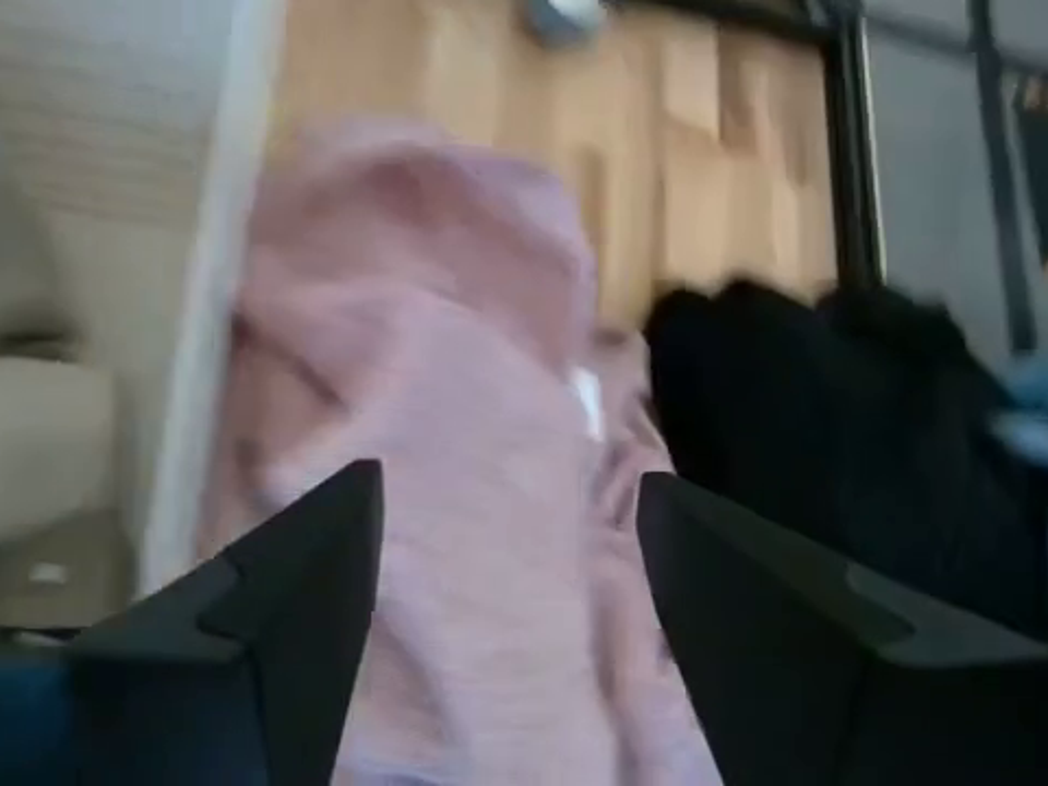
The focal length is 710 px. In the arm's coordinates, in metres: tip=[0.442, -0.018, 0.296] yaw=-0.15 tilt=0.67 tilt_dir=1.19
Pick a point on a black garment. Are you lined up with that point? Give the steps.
Black garment: pixel (830, 402)
Where the gripper would land if lowered vertically: (364, 581)
Gap right in the image: about 0.229 m
Gap up in the image: about 0.089 m
Image right, in the arm's axes = (cos(yaw), sin(yaw)) = (cos(-0.15), sin(-0.15)) = (0.989, -0.149)
Image up, in the arm's axes = (-sin(yaw), cos(yaw)) = (0.149, 0.989)
Move = gap right * image right + gap up * image up = 0.229 * (0.989, -0.149) + 0.089 * (0.149, 0.989) = (0.240, 0.054) m
Goal = tip + move = (0.442, -0.018) + (0.240, 0.054) = (0.682, 0.036) m
Length of the move = sqrt(0.240^2 + 0.054^2) = 0.246 m
Lined up (within 0.02 m)? 0.246 >= 0.02, so no
